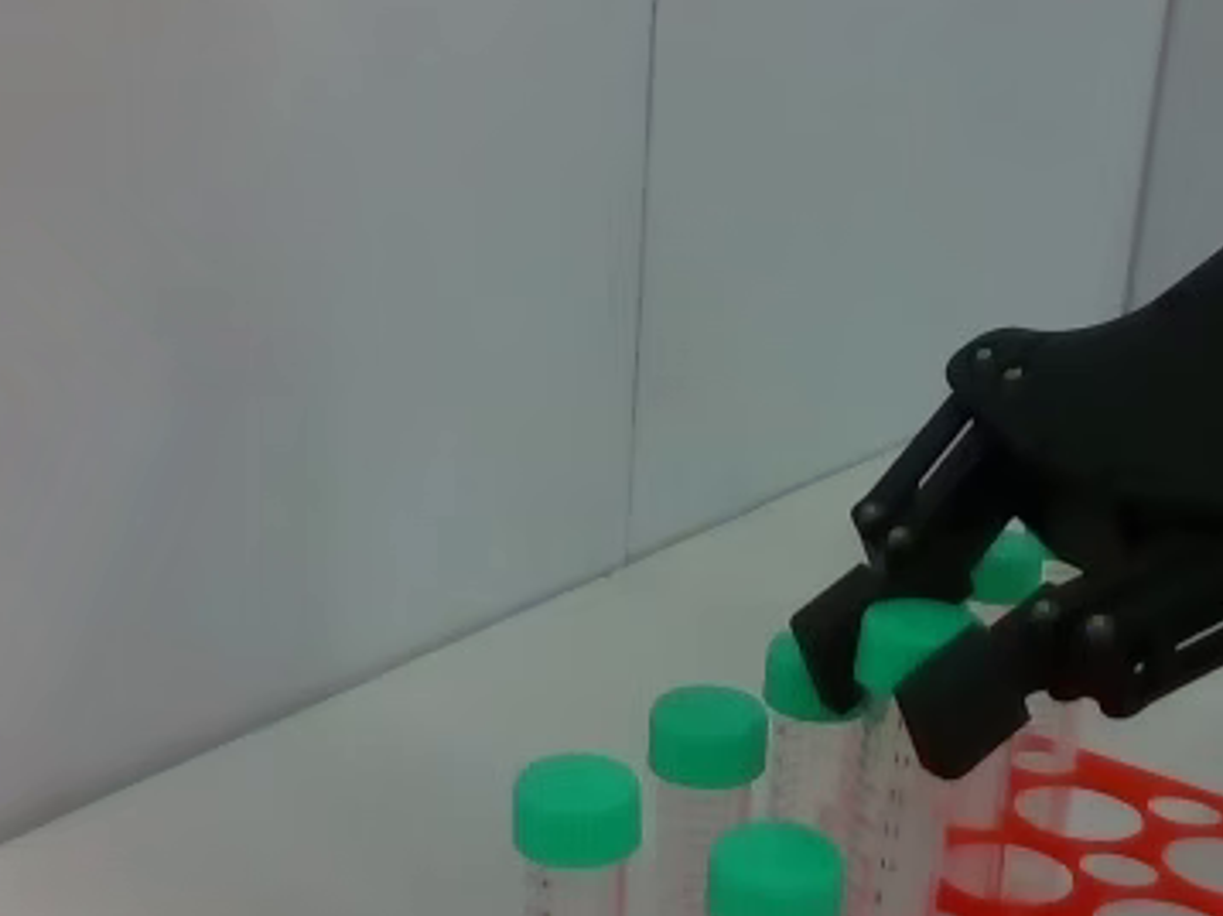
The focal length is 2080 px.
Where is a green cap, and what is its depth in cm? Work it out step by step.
Pixel: (773, 869)
Opposite edges: (708, 883), (842, 883)
Size in the image = 842 - 708 = 134 px
True size: about 2.0 cm
Distance = focal length * true size / size in the image = 2080 * 2.0 / 134 = 31.0 cm
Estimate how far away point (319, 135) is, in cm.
55.9
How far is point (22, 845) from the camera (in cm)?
53.7
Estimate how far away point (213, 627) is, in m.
0.58
